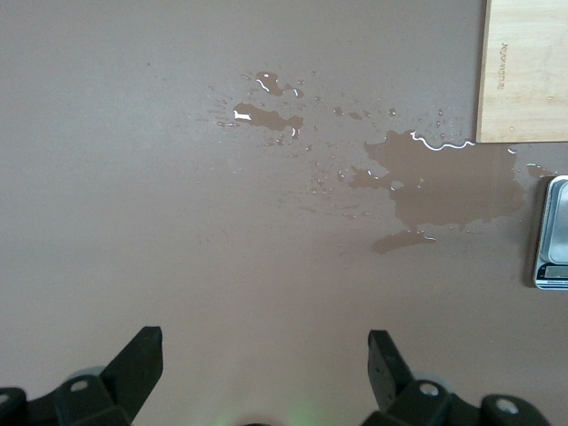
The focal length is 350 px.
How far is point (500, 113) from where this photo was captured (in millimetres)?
569

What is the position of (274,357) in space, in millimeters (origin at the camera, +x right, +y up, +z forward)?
(-17, -278, 674)

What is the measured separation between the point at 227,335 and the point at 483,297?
1.587 ft

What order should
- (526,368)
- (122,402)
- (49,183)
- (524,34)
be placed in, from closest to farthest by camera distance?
(122,402), (524,34), (49,183), (526,368)

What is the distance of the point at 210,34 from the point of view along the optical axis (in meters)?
0.568

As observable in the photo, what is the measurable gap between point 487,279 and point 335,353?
0.314 meters

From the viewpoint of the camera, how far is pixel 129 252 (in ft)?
2.100

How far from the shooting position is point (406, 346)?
2.181ft

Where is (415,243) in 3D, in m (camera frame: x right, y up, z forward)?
(0.236, -0.055, 0.627)

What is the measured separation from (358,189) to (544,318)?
0.436m

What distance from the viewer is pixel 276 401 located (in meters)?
0.692

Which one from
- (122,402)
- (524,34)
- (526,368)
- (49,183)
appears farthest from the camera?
(526,368)

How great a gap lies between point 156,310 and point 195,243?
153 mm

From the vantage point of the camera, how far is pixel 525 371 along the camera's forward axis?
67.0 cm

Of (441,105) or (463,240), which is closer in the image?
(441,105)

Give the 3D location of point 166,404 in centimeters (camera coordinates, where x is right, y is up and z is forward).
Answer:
(-23.4, -38.4, 69.8)

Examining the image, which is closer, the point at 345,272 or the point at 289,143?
the point at 289,143

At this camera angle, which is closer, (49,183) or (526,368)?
(49,183)

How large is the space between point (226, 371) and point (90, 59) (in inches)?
23.84

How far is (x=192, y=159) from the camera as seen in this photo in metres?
0.607

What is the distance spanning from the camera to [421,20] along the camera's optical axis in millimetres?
557

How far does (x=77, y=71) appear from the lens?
58.3 cm

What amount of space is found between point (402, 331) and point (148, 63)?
0.653 m
